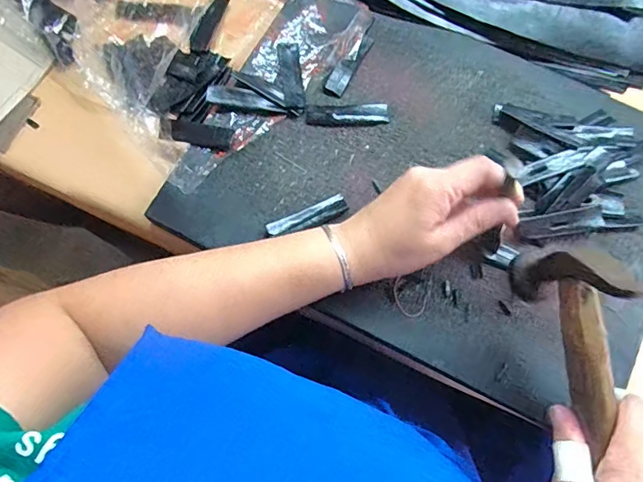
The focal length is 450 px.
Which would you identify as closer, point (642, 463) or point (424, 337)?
point (642, 463)

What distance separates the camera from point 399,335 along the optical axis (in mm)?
354

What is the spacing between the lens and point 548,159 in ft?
1.247

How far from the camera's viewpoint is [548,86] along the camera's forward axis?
1.385 ft

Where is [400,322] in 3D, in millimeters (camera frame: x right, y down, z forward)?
(62, 64, 357)

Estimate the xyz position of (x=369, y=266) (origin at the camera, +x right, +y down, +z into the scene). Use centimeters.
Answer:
(3.4, 1.9, 32.2)

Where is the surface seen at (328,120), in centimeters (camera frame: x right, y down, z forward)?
(0.7, -10.7, 40.3)

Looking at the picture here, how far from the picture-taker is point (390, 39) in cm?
42.9

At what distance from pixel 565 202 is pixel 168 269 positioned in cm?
31.5

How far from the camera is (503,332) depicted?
14.05 inches

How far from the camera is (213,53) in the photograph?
1.452 feet

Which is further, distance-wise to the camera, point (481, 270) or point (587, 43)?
point (587, 43)

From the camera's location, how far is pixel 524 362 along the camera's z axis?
13.72 inches

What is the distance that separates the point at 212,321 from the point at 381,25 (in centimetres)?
31.8

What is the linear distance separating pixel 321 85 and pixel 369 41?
67mm

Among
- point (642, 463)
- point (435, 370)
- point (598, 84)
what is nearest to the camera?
point (642, 463)

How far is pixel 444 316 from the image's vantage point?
36.1 cm

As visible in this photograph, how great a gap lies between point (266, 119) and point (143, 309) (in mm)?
199

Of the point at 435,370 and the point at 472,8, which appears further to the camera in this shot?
the point at 472,8

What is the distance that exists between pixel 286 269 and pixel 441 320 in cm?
13.4

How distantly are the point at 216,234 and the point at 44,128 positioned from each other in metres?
0.203

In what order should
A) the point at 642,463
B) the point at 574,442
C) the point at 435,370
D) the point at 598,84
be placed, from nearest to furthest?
the point at 642,463
the point at 574,442
the point at 435,370
the point at 598,84

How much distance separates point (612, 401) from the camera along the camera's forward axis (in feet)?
0.950
